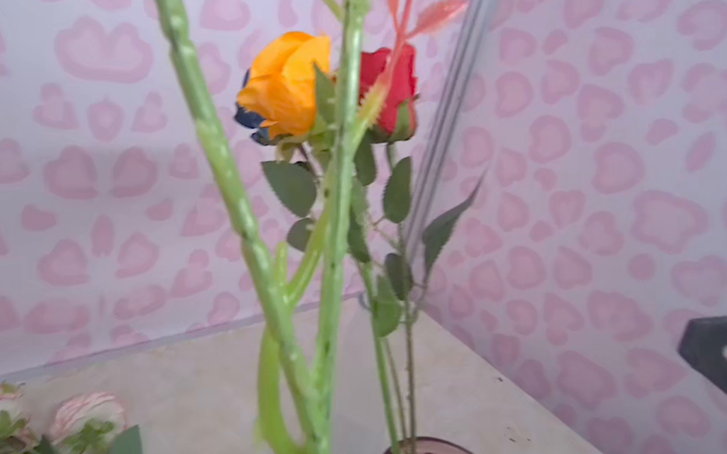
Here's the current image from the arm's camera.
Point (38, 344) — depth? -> About 0.544 meters
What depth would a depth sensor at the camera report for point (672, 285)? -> About 0.693 meters
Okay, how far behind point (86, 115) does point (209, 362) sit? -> About 0.143 meters
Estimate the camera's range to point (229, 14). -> About 0.560 meters
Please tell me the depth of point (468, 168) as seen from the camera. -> About 0.895 meters
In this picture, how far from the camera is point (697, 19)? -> About 0.648 meters
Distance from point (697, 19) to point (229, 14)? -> About 0.600 meters
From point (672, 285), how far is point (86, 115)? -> About 0.791 meters
